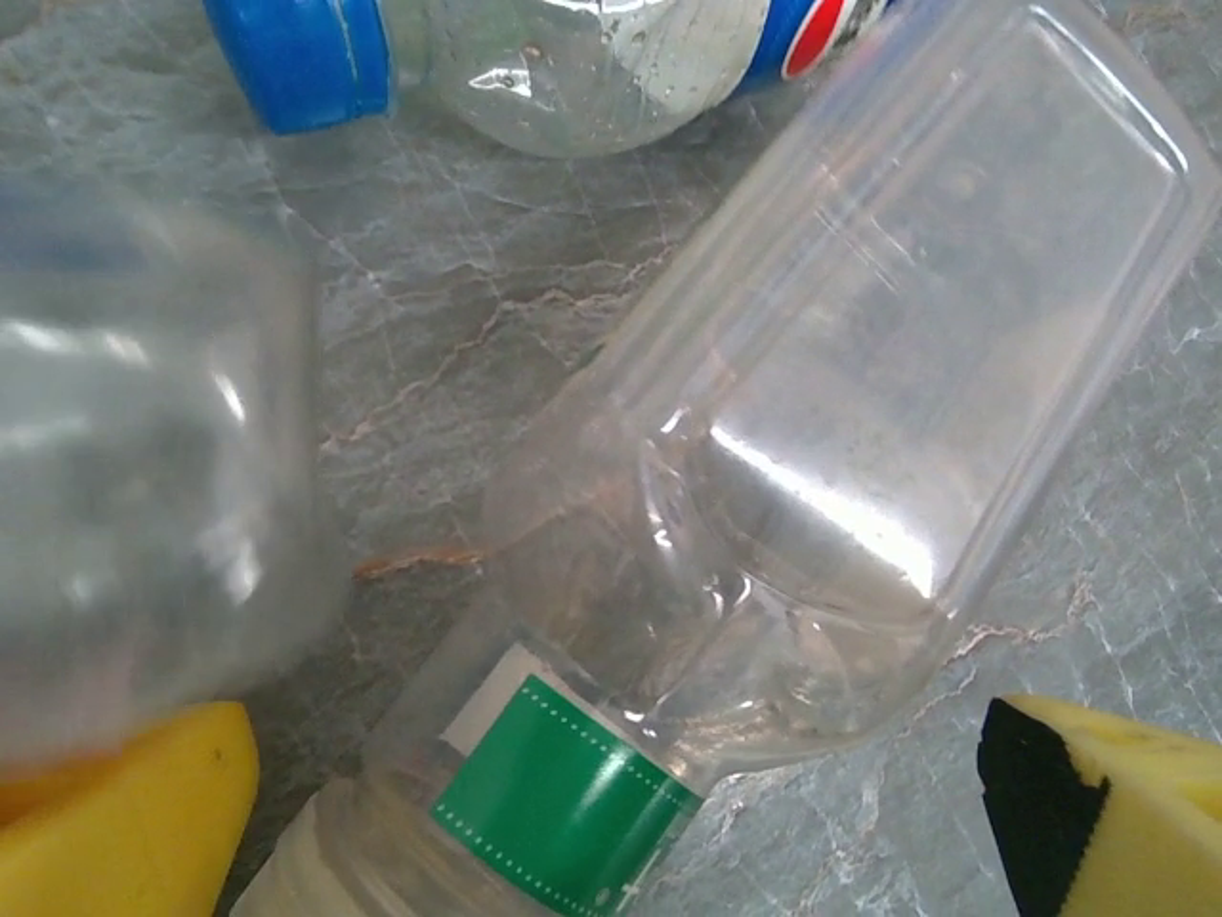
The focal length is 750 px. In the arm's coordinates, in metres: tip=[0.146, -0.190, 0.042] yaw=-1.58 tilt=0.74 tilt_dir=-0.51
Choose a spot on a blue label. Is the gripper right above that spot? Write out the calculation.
Blue label: at (804, 29)
Going straight down, the gripper lands at: (531, 704)
Offset right in the image ≈ 0.037 m
Offset up in the image ≈ 0.112 m
Image right, in the arm's axes = (cos(yaw), sin(yaw)) = (cos(-1.58), sin(-1.58)) = (-0.009, -1.000)
Image up, in the arm's axes = (-sin(yaw), cos(yaw)) = (1.000, -0.009)
Move = offset right × image right + offset up × image up = 0.037 × (-0.009, -1.000) + 0.112 × (1.000, -0.009) = (0.112, -0.038) m
Target = tip + move = (0.146, -0.190) + (0.112, -0.038) = (0.258, -0.228) m
Length of the move = √(0.112² + (-0.038)²) = 0.118 m
Lined up (within 0.02 m)? 0.118 ≥ 0.02, so no
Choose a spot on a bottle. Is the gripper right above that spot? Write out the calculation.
Bottle: at (562, 52)
Going straight down, the gripper lands at: (531, 704)
Offset right in the image ≈ -0.005 m, ignoring height (the point only appears right of the landing spot because of the viewpoint)
Offset up in the image ≈ 0.099 m
Image right, in the arm's axes = (cos(yaw), sin(yaw)) = (cos(-1.58), sin(-1.58)) = (-0.009, -1.000)
Image up, in the arm's axes = (-sin(yaw), cos(yaw)) = (1.000, -0.009)
Move = offset right × image right + offset up × image up = -0.005 × (-0.009, -1.000) + 0.099 × (1.000, -0.009) = (0.099, 0.004) m
Target = tip + move = (0.146, -0.190) + (0.099, 0.004) = (0.245, -0.186) m
Length of the move = √(0.099² + 0.004²) = 0.099 m
Lined up (within 0.02 m)? 0.099 ≥ 0.02, so no
